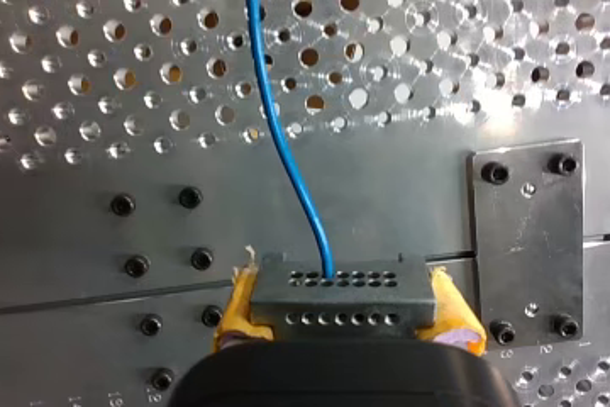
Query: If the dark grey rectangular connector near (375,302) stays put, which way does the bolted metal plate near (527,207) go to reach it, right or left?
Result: Left.
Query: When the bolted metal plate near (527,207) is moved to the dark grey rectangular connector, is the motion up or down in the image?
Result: Down.
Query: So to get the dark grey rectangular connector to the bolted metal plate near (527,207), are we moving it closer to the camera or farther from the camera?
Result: Farther.
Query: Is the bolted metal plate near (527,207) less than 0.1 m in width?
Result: Yes.
